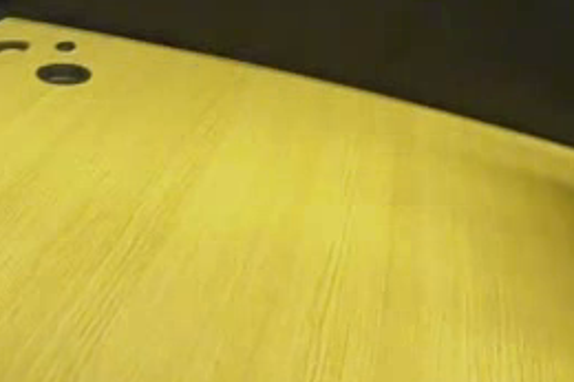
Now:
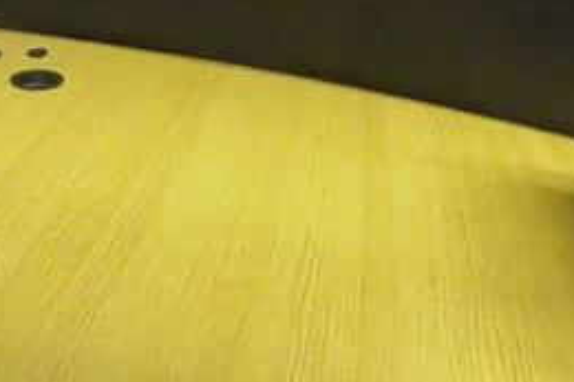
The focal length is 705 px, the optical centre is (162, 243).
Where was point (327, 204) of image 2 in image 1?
[353, 214]
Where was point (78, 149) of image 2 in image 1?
[102, 146]
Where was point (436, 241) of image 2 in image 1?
[461, 257]
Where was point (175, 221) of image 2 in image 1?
[198, 225]
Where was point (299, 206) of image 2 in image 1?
[324, 215]
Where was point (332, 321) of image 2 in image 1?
[352, 335]
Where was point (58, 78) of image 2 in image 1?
[85, 73]
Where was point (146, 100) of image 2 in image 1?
[175, 99]
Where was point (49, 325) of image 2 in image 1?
[63, 327]
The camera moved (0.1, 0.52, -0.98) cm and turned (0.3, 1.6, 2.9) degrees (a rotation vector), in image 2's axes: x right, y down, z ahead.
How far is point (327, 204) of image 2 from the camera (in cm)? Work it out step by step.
In image 1: (353, 214)
Lens distortion: too large to triangulate
Depth ≈ 53.2 cm
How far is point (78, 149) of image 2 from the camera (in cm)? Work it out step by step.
In image 1: (102, 146)
Lens distortion: too large to triangulate
Depth ≈ 57.4 cm
